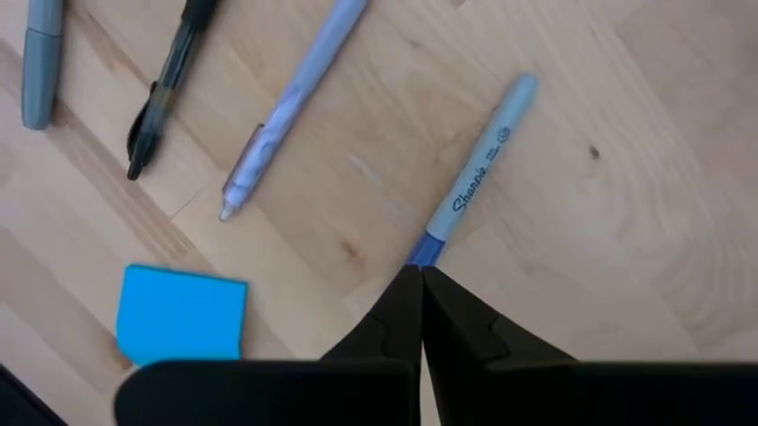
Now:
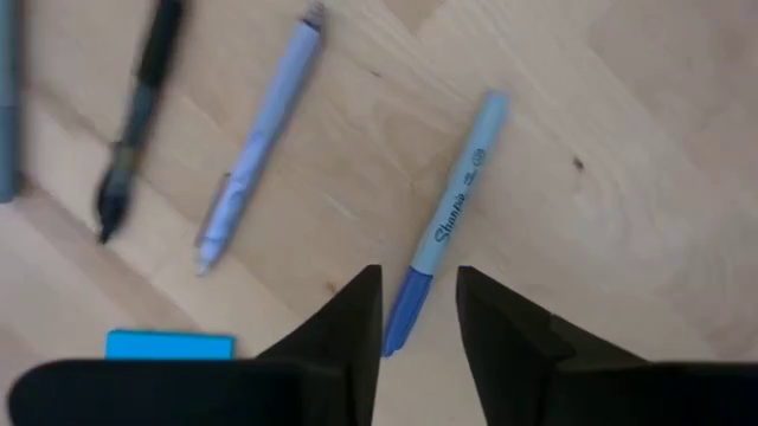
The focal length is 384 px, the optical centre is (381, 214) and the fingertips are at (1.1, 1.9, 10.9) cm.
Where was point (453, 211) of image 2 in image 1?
[473, 183]
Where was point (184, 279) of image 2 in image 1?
[206, 222]
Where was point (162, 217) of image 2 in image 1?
[192, 159]
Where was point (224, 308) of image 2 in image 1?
[241, 254]
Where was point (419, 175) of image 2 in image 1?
[445, 145]
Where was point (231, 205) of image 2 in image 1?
[261, 155]
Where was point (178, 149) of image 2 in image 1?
[214, 95]
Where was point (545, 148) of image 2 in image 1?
[565, 134]
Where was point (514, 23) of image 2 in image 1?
[553, 11]
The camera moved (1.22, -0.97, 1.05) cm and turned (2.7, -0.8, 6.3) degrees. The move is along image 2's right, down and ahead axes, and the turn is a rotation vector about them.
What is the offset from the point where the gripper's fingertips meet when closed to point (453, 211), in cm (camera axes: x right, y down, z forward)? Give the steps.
Same point in image 1: (473, 183)
Lens distortion: small
Without the rotation = (473, 183) rotated by (-2.7, 0.8, -6.3) degrees = (475, 191)
Parallax in x = 475 - 453 = 22 px
Pixels from centre = 475 - 381 = 94 px
Depth = (focal length · move right - pixels from centre · move ahead) / parallax = (384 · 1.22 - 94 · 1.05) / 22 = (468.48 - 98.7) / 22 = 369.78 / 22 = 16.8 cm
Right of the camera = (x - centre x) · depth / focal length = (453 - 381) · 16.8 / 384 = 3.2 cm
Down from the camera = (y - centre y) · depth / focal length = (211 - 214) · 16.8 / 384 = -0.1 cm
Offset = (right, down, depth) - fingertips = (3.2, -0.1, 16.8) - (1.1, 1.9, 10.9) = (2.1, -2.0, 5.9) cm
Between the fingers? no
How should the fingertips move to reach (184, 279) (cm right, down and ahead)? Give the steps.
Same point in image 1: (206, 222)
Lens distortion: small
Without the rotation = (206, 222) rotated by (-2.7, 0.8, -6.3) degrees = (215, 259)
Parallax in x = 215 - 184 = 31 px
Pixels from centre = 215 - 381 = -166 px
Depth = (focal length · move right - pixels from centre · move ahead) / parallax = (384 · 1.22 - (-166) · 1.05) / 31 = (468.48 - (-174.3)) / 31 = 642.78 / 31 = 20.7 cm
Right of the camera = (x - centre x) · depth / focal length = (184 - 381) · 20.7 / 384 = -10.6 cm
Down from the camera = (y - centre y) · depth / focal length = (279 - 214) · 20.7 / 384 = 3.5 cm
Offset = (right, down, depth) - fingertips = (-10.6, 3.5, 20.7) - (1.1, 1.9, 10.9) = (-11.7, 1.6, 9.8) cm
Between the fingers? no
